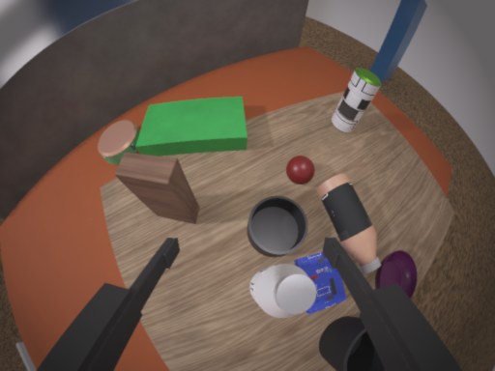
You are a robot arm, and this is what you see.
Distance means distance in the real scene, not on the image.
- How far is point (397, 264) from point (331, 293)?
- 14 centimetres
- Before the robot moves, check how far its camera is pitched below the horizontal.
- 63°
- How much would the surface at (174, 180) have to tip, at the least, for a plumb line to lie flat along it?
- 1°
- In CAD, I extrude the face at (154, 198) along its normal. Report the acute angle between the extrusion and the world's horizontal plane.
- 0°
